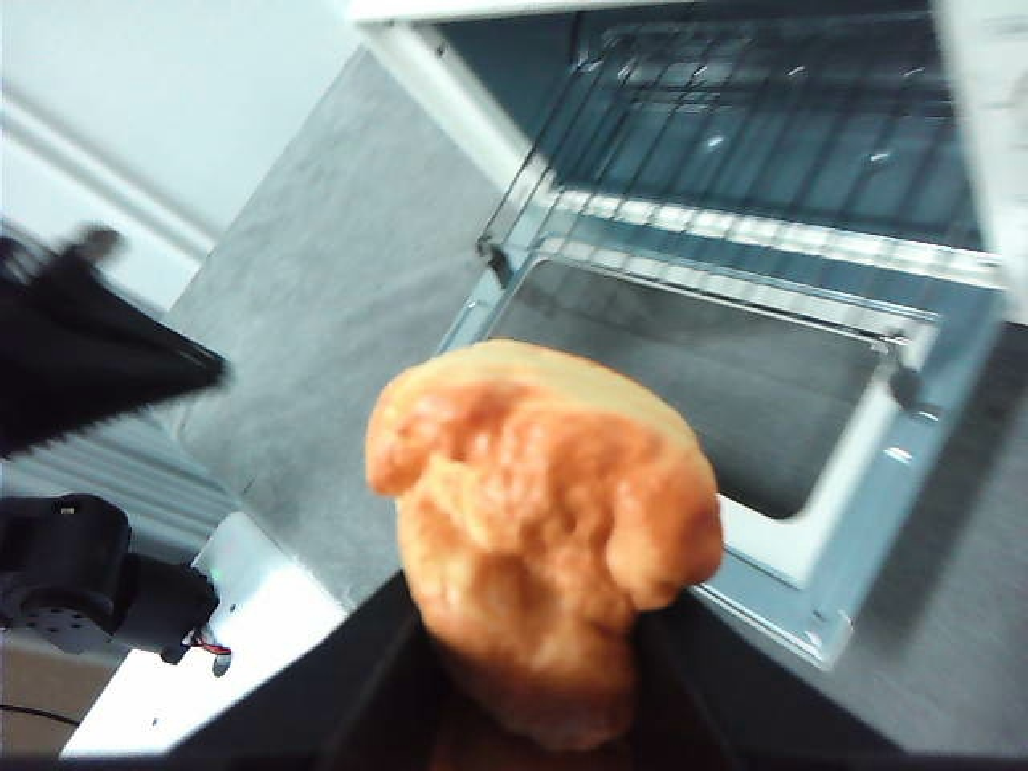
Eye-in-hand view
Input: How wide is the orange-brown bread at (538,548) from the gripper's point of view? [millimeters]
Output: 40 mm
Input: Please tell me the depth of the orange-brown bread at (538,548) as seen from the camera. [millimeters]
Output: 84 mm
